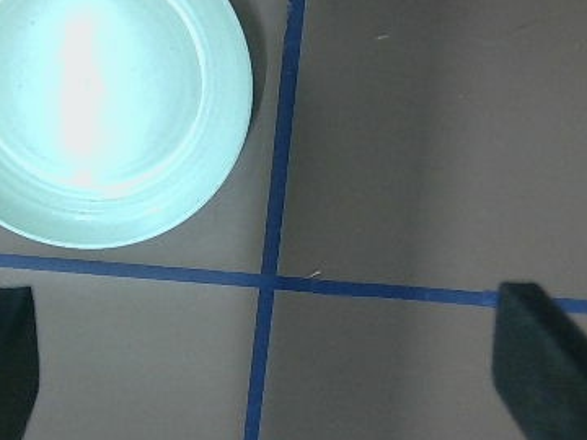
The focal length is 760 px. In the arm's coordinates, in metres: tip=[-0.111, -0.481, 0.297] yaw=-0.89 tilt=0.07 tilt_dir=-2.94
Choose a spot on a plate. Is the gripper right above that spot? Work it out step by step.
Plate: pixel (77, 67)
Going straight down, the gripper lands at: (256, 45)
Offset right in the image ≈ -0.104 m
Offset up in the image ≈ -0.011 m
Image right, in the arm's axes = (cos(yaw), sin(yaw)) = (cos(-0.89), sin(-0.89)) = (0.629, -0.777)
Image up, in the arm's axes = (-sin(yaw), cos(yaw)) = (0.777, 0.629)
Move = offset right · image right + offset up · image up = -0.104 · (0.629, -0.777) + (-0.011) · (0.777, 0.629) = (-0.074, 0.074) m
Target = tip + move = (-0.111, -0.481) + (-0.074, 0.074) = (-0.185, -0.407) m
Length of the move = √((-0.074)² + 0.074²) = 0.105 m
Lined up (within 0.02 m)? 0.105 ≥ 0.02, so no
